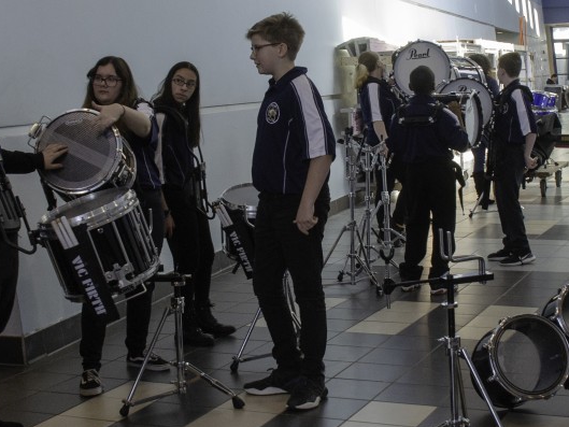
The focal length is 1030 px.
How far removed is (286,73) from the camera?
16.2 ft

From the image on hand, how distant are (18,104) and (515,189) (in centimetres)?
417

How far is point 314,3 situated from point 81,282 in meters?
7.52

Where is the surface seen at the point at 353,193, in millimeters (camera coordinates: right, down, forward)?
(539, -161, 8011)

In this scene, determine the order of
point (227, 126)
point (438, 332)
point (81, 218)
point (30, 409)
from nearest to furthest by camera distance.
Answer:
1. point (81, 218)
2. point (30, 409)
3. point (438, 332)
4. point (227, 126)

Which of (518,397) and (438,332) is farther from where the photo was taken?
(438,332)

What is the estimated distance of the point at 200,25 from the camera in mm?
8559

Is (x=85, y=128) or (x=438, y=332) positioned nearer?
(x=85, y=128)

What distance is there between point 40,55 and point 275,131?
7.22 ft

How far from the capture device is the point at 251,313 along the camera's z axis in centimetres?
716

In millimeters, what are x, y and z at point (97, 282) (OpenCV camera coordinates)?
(-770, 281, 4329)

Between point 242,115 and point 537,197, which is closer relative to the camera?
point 242,115

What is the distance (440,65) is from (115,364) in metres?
5.27

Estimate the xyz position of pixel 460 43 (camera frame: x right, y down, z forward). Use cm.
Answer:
(283, -272, 1623)

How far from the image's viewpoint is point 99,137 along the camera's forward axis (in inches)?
185

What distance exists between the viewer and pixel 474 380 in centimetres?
420

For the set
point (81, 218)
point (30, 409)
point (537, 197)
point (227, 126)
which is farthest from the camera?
point (537, 197)

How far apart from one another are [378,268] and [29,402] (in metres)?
3.95

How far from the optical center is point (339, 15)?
12174 millimetres

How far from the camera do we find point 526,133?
8.26 metres

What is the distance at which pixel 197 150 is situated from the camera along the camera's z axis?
258 inches

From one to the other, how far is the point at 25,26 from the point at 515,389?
3.63 m

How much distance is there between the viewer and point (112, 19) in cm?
723
